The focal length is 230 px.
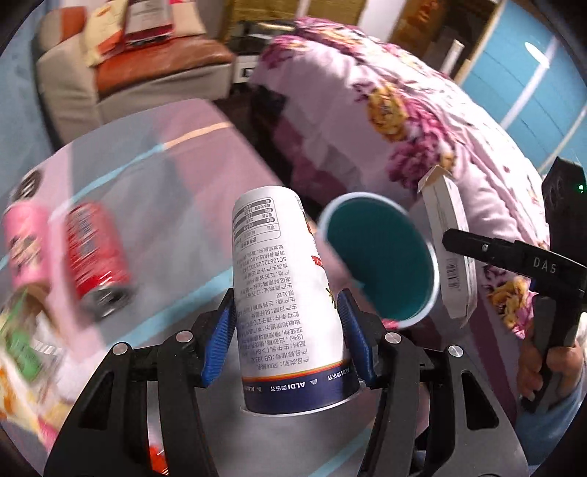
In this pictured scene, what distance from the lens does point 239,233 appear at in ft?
0.404

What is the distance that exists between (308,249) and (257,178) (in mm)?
177

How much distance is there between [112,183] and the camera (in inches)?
8.51

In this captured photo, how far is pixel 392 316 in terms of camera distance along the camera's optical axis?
1.234 feet

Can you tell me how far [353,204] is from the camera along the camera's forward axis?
0.379 m

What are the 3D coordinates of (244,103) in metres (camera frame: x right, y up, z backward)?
(-0.271, 0.866, -1.241)

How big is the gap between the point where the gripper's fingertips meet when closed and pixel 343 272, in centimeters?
11.8

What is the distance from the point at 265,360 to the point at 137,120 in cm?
40.2

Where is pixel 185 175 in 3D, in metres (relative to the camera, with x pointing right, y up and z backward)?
(-0.122, 0.076, -0.244)

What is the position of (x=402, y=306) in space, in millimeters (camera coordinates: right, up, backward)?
(220, -129, -375)

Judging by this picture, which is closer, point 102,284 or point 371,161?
point 102,284

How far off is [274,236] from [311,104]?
523 mm

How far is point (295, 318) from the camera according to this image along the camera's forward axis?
90 mm

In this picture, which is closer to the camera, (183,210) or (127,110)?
(183,210)

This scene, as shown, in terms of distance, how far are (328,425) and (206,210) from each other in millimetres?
248

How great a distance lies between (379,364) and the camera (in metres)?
0.067

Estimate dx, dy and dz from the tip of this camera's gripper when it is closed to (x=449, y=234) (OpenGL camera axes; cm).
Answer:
(13.1, 3.8, -1.6)

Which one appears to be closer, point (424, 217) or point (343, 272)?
point (343, 272)

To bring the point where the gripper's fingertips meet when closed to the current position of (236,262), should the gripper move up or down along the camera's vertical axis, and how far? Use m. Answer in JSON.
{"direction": "up", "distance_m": 0.022}

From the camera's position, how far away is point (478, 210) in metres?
0.292

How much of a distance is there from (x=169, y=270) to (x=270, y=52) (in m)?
0.696

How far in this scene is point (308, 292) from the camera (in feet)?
0.321

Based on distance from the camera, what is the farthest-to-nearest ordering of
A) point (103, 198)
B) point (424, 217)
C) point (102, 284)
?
1. point (424, 217)
2. point (103, 198)
3. point (102, 284)

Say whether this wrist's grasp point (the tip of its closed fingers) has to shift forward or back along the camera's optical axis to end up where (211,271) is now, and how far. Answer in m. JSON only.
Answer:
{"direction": "forward", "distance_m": 0.068}

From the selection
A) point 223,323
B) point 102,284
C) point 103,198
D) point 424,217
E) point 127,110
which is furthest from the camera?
point 127,110

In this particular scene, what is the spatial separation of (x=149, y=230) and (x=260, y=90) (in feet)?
2.142

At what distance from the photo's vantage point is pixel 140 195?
0.218m
